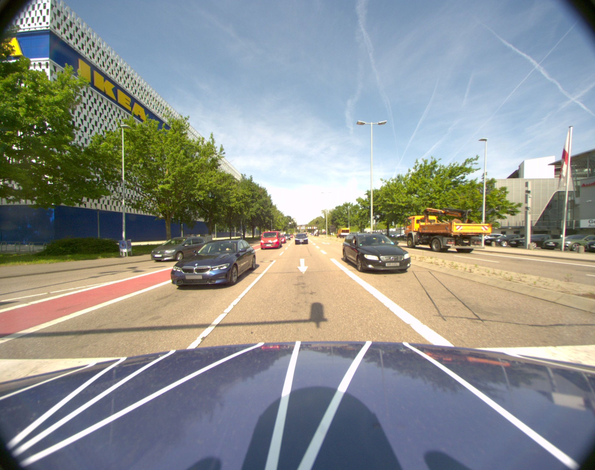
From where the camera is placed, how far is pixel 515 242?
19912mm

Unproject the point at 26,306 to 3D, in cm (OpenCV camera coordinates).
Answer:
(-714, 180, 549)

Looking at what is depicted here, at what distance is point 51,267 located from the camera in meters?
11.9

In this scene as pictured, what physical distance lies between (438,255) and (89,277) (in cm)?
1983

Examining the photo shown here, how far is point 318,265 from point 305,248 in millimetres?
12230

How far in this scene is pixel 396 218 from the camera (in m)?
35.6

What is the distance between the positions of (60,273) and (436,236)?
78.2ft

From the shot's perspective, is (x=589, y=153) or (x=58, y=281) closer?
(x=58, y=281)

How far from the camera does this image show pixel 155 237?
132ft

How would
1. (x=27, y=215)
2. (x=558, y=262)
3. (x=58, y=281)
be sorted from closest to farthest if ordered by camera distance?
(x=58, y=281), (x=558, y=262), (x=27, y=215)

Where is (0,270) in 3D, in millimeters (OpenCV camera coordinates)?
(-15252, 1696, 10682)

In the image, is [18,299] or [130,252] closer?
[18,299]

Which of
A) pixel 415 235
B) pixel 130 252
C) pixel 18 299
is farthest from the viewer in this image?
pixel 415 235

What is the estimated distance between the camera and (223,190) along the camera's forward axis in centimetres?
2438

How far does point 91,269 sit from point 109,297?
8.12 metres

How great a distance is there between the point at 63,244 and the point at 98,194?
18.5ft

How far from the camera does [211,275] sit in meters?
6.05

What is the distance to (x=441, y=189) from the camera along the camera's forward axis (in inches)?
1071

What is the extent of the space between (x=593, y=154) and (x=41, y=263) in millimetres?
56118

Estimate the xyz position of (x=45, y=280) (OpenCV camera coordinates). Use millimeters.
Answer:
(-11047, 1857, 9112)

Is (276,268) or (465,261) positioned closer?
(276,268)

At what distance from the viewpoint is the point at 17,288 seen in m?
7.48

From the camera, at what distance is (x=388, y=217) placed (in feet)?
137
